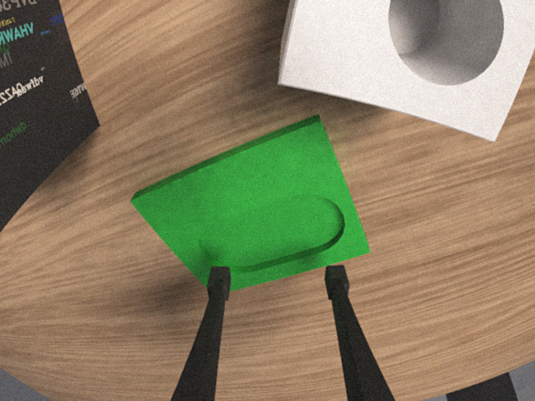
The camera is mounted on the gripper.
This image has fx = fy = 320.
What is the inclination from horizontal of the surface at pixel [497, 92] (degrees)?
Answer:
0
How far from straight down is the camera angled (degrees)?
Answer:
37
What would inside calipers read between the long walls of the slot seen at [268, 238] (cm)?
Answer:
4.4
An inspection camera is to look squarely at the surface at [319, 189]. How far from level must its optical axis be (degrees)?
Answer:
90
